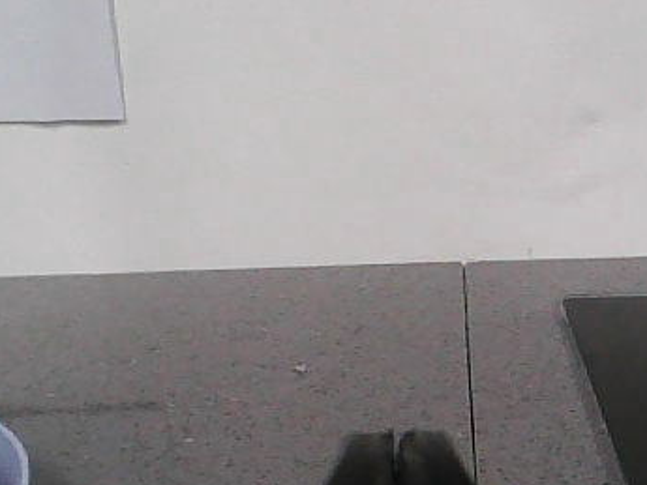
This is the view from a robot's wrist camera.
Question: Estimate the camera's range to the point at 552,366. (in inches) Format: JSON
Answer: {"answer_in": 19.3}

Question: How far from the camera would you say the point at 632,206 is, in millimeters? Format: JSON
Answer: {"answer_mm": 674}

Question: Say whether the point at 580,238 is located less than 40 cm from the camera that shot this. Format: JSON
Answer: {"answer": false}

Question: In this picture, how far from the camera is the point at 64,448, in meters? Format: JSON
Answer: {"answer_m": 0.442}

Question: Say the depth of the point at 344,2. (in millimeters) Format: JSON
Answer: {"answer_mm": 655}

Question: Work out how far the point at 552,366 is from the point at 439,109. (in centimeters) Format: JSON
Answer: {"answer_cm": 24.5}

